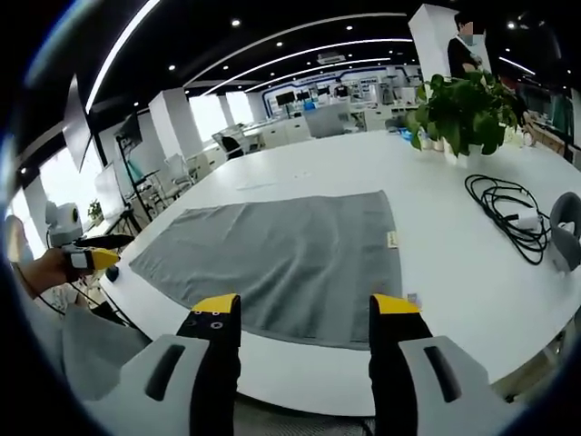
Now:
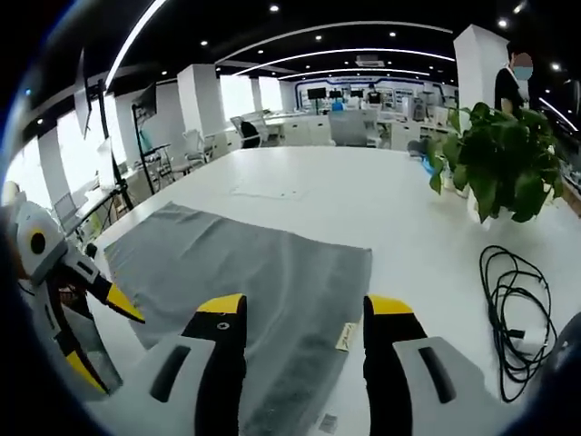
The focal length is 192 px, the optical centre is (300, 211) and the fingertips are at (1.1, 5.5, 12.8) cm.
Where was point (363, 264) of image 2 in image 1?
[381, 199]
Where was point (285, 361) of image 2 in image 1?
[357, 266]
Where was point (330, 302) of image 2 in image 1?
[370, 225]
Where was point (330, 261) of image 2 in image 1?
[358, 203]
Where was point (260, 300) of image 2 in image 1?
[317, 239]
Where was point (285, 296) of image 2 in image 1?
[336, 230]
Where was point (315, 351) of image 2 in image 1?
[376, 253]
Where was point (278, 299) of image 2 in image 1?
[331, 234]
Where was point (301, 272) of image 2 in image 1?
[340, 215]
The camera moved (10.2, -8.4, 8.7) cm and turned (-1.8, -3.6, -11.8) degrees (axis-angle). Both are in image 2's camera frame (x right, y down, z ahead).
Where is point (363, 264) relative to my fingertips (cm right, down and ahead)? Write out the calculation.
Match in image 1: (381, 199)
Lens distortion: small
With the camera's turn undone = (381, 199) rotated by (1.8, 3.6, 11.8) degrees = (397, 211)
Parallax in y = 211 - 264 = -53 px
Pixels from centre = 211 - 211 = 0 px
Depth = (focal length * move down - pixels from centre * move ahead) / parallax = (192 * (-8.4) - 0 * 8.7) / (-53) = (-1612.8 - 0) / (-53) = -1612.8 / (-53) = 30.4 cm
Right of the camera: about 10.7 cm
Down from the camera: about 9.1 cm
Offset = (right, down, depth) - fingertips = (10.7, 9.1, 30.4) - (1.1, 5.5, 12.8) = (9.6, 3.6, 17.6) cm
Is that point where the fingertips would close? no
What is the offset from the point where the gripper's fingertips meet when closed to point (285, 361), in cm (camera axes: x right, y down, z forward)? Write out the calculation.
Match in image 1: (357, 266)
Lens distortion: too large to triangulate
Depth by eye: about 17.6 cm
Right of the camera: about -1.8 cm
Down from the camera: about 17.8 cm
Offset = (right, down, depth) - fingertips = (-1.8, 17.8, 17.6) - (1.1, 5.5, 12.8) = (-2.9, 12.3, 4.8) cm
Is that point where the fingertips would close? no
